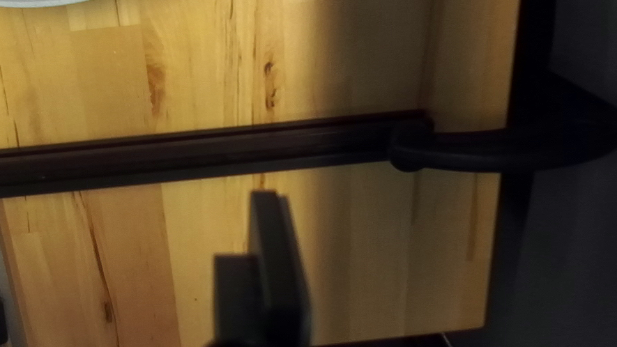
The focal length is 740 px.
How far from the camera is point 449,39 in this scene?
0.40 metres

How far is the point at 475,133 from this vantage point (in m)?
0.38

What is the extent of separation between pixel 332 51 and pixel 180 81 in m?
0.08

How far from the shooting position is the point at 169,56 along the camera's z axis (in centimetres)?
37.2

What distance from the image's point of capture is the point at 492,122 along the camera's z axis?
42.2 cm

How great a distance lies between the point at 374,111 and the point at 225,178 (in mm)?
86

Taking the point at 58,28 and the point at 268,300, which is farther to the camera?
the point at 58,28

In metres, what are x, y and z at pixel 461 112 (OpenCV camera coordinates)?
(0.080, -0.032, 0.417)

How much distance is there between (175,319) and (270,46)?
0.17 meters

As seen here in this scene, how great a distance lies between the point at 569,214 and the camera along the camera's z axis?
50.6cm

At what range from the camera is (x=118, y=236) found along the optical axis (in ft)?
1.32

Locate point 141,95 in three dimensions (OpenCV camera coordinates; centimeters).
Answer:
(-8.6, -4.1, 37.7)

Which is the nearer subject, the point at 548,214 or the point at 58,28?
the point at 58,28

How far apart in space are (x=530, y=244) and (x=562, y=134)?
174mm

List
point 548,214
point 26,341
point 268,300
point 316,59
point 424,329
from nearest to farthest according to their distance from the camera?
point 268,300 < point 316,59 < point 26,341 < point 424,329 < point 548,214

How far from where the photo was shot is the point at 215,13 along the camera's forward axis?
14.50 inches

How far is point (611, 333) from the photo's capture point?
484 millimetres

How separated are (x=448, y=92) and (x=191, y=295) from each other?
0.599 ft

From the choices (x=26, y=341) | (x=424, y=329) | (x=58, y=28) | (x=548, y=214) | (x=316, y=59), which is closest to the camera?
(x=58, y=28)

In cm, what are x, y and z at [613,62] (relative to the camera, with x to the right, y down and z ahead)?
(17.2, -6.3, 46.5)

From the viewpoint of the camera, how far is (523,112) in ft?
1.41

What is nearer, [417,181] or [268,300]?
[268,300]

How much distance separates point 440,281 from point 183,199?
0.17 metres
